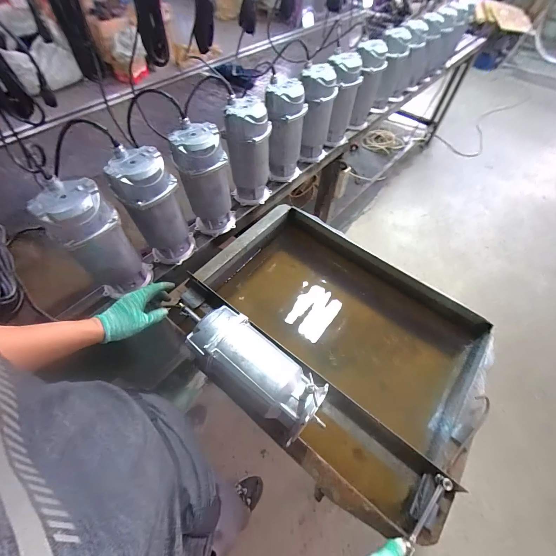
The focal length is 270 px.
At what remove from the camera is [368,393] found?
77.3 centimetres

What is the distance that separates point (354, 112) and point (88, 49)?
0.940 metres

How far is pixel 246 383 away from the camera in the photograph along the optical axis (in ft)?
1.715

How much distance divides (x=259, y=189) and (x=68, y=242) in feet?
1.931

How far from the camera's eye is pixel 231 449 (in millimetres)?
1256

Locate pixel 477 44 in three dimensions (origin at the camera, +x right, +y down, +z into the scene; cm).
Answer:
(142.1, -166.7, 193.1)

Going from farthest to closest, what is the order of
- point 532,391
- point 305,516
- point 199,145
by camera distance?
point 532,391 → point 305,516 → point 199,145

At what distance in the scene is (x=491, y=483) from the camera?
1.338 meters

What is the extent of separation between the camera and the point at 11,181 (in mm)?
1119

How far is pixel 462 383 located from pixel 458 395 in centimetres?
4.4

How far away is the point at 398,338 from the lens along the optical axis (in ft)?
2.926

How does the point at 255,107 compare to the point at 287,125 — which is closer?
the point at 255,107

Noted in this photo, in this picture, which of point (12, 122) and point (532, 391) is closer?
point (12, 122)

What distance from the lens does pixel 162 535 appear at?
0.944ft

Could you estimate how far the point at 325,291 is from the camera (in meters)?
0.998

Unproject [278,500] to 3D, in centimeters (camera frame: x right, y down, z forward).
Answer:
(0.2, 96.3, 117.3)

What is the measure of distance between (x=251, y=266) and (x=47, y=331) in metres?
0.640

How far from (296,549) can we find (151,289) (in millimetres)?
1207

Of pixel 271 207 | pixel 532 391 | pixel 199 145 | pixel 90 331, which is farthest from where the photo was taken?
pixel 532 391

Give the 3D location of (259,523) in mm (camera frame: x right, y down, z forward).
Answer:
(-79, 1029, 1136)

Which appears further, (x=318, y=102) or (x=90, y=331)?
(x=318, y=102)

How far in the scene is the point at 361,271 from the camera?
960 millimetres

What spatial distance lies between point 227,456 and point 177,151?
1.271m
